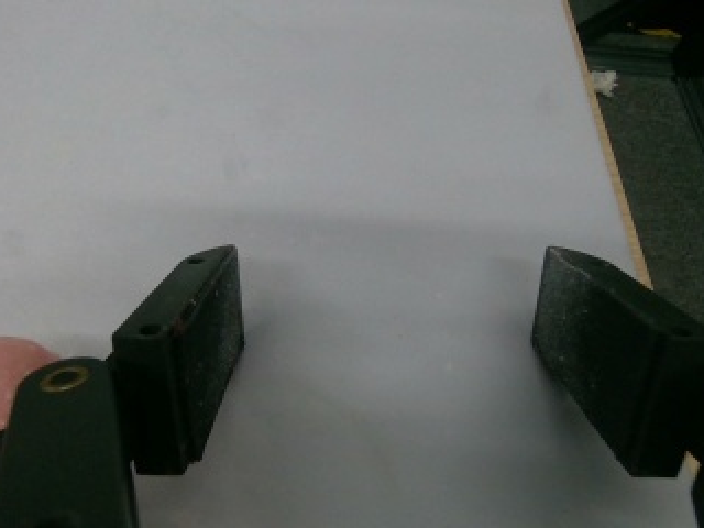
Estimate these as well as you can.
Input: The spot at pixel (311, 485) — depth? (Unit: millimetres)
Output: 93 mm.
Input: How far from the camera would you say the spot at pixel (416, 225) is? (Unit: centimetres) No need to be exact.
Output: 12 cm.
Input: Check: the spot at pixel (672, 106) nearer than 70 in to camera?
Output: Yes.
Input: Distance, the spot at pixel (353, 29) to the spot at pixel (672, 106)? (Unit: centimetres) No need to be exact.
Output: 123 cm.
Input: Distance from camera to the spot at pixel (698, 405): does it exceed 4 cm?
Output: Yes.
